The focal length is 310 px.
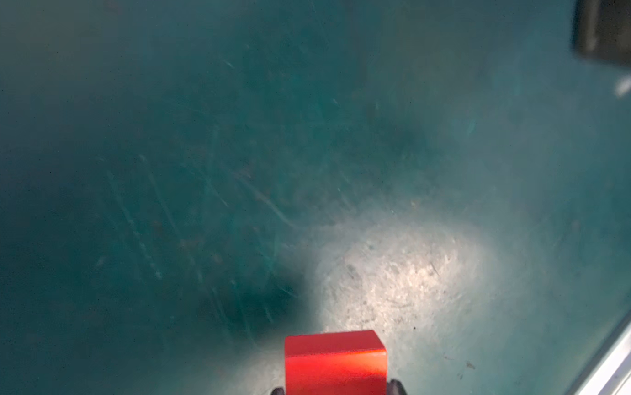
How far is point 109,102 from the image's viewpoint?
5.34 inches

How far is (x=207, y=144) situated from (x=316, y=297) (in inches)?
3.19

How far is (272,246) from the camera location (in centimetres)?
14.0

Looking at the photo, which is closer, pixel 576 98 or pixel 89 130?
pixel 89 130

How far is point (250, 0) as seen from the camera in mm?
146

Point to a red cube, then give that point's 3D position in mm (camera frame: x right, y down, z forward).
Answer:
(335, 394), at (6, 55, 87)

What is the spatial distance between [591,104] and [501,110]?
5.7 centimetres

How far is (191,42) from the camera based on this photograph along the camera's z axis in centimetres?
14.1

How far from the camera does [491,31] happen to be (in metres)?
0.161

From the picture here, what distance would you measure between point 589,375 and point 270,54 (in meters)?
0.234

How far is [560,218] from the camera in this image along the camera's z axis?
6.34 inches

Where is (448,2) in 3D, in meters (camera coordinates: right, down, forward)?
(0.068, -0.091, 0.159)

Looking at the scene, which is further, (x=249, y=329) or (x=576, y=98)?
(x=576, y=98)

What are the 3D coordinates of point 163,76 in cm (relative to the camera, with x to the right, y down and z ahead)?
(-6.5, -4.8, 13.9)

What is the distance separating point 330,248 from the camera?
0.144 metres

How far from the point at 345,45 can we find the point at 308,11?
2.2 centimetres

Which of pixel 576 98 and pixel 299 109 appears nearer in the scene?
pixel 299 109

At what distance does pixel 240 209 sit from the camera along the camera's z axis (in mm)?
140
